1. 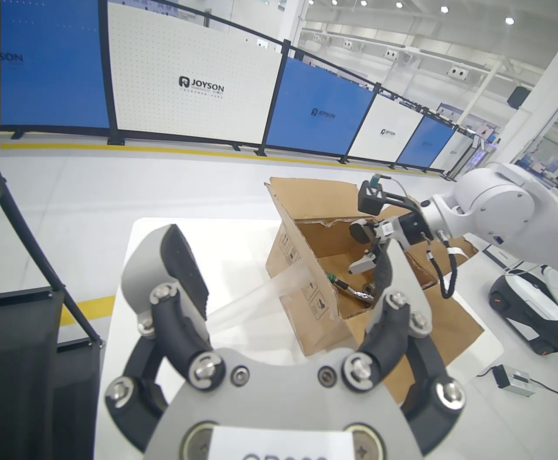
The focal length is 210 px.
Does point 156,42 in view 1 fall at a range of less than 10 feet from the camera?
yes
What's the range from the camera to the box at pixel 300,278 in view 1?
1.2 feet
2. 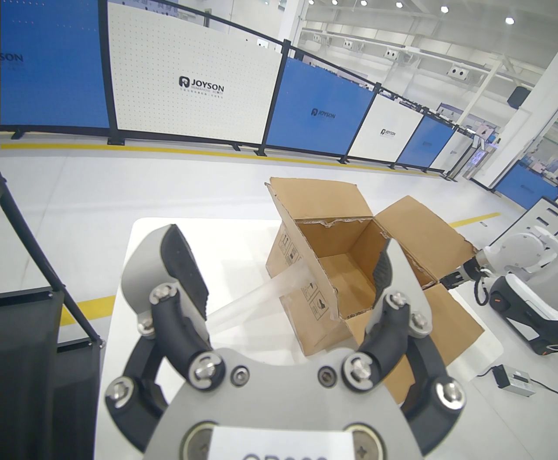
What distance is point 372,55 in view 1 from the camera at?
14.8 feet
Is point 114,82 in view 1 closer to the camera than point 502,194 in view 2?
yes
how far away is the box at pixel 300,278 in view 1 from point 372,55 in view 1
20.2 feet
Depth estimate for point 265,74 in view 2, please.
6.8 feet
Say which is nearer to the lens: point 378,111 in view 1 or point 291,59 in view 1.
point 291,59 in view 1
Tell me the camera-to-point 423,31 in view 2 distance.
14.6 feet
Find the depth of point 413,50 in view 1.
14.8 feet
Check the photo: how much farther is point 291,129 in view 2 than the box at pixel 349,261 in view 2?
6.4 feet
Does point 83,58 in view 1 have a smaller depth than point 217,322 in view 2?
no
